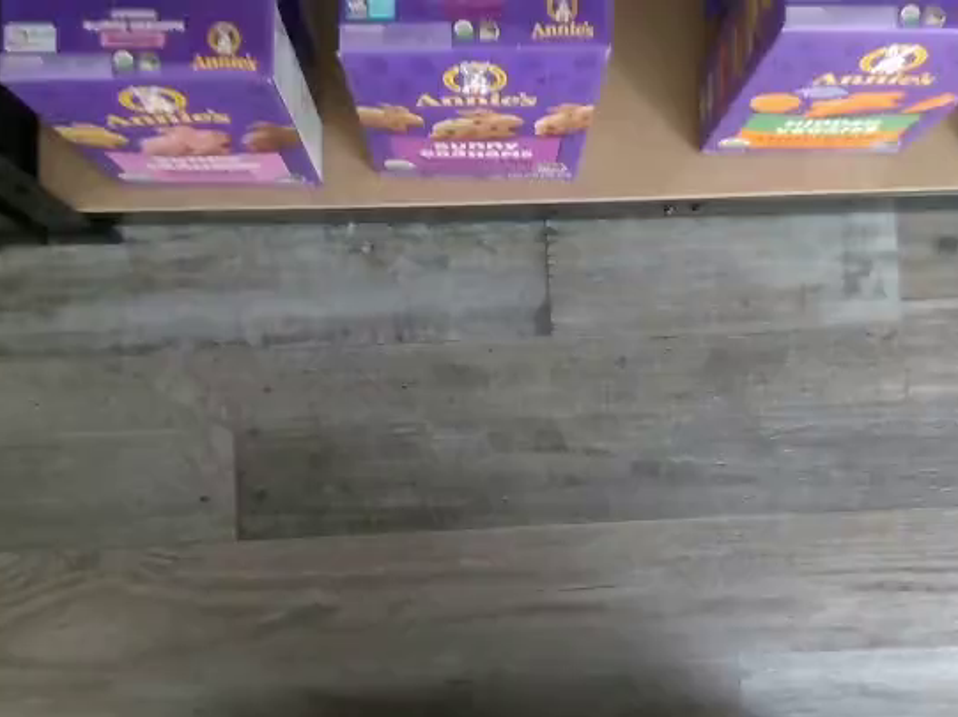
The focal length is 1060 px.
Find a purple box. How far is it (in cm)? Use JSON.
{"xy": [466, 87], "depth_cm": 58.2}
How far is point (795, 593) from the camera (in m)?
0.787
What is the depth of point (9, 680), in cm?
78.4
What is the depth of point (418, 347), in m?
0.802
